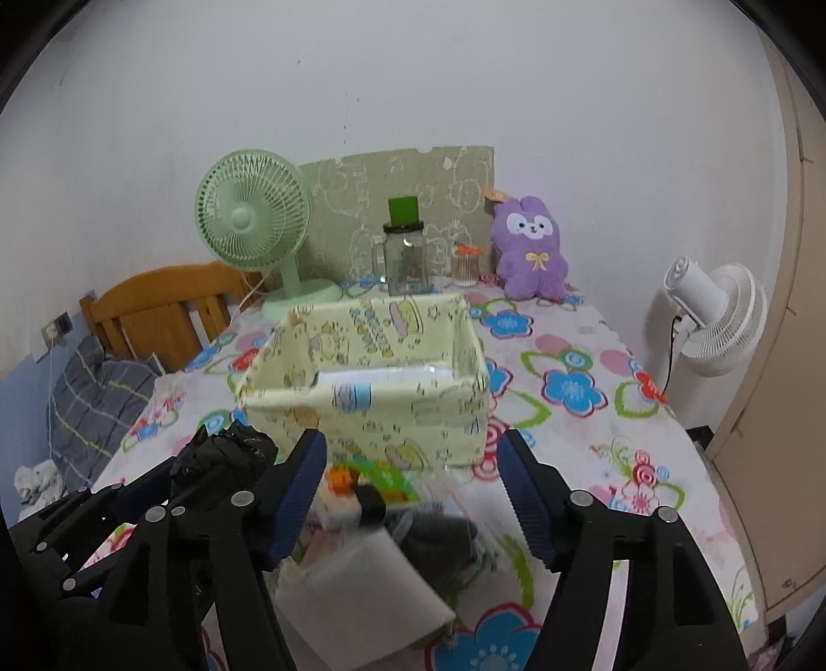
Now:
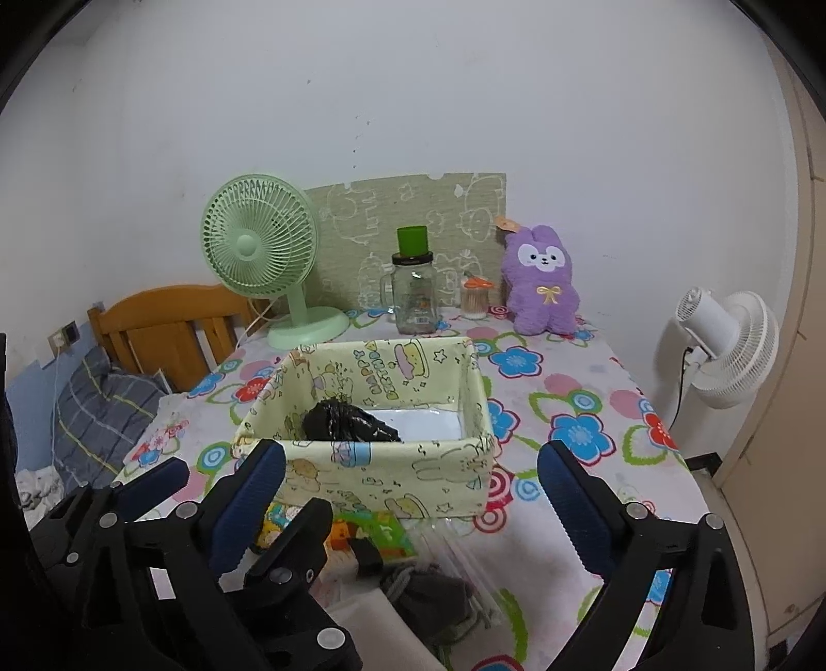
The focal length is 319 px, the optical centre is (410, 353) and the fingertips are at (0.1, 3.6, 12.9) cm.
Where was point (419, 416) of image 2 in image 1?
[415, 373]
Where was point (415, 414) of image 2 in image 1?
[410, 372]
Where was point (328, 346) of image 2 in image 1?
[324, 306]
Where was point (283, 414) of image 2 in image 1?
[282, 372]
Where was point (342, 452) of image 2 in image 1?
[343, 395]
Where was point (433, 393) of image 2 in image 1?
[427, 349]
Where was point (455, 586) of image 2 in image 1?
[460, 526]
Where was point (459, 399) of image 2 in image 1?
[453, 355]
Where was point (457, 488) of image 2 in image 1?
[455, 432]
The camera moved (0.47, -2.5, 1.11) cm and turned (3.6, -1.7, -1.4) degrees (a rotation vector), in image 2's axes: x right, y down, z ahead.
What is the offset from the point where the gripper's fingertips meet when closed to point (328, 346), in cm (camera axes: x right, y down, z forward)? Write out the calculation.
Match in image 1: (324, 306)
Lens distortion: too large to triangulate
Estimated depth ≈ 33.6 cm
Right of the camera ≈ -8.9 cm
Down from the camera ≈ -0.8 cm
Offset = (right, down, depth) - fingertips = (-8.9, -0.8, 33.6) - (0.1, 3.6, 12.9) = (-9.0, -4.4, 20.7) cm
Would closing now pinch that exact spot? no
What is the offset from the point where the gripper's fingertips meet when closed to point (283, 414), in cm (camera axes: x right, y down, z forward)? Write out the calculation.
Match in image 1: (282, 372)
Lens distortion: too large to triangulate
Estimated depth ≈ 28.6 cm
Right of the camera ≈ -12.3 cm
Down from the camera ≈ 5.8 cm
Offset = (right, down, depth) - fingertips = (-12.3, 5.8, 28.6) - (0.1, 3.6, 12.9) = (-12.4, 2.2, 15.7) cm
Would closing now pinch that exact spot? no
